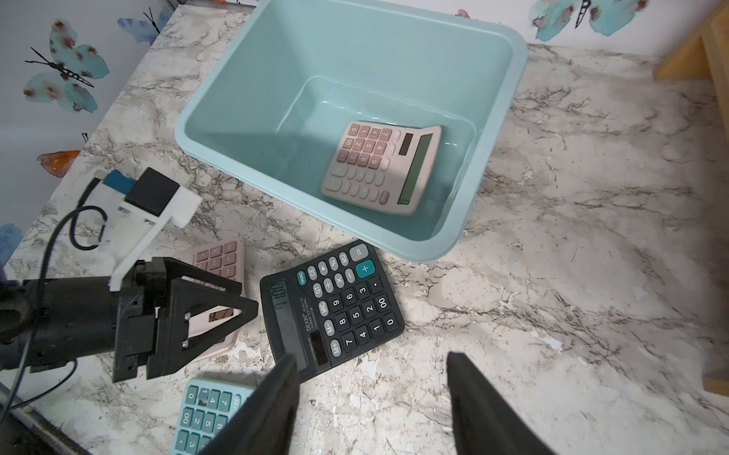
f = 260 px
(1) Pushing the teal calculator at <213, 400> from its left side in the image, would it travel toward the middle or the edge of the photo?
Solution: the middle
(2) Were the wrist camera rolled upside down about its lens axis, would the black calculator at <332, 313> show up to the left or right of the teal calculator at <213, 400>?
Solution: left
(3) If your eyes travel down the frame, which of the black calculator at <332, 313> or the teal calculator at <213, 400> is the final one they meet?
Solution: the teal calculator
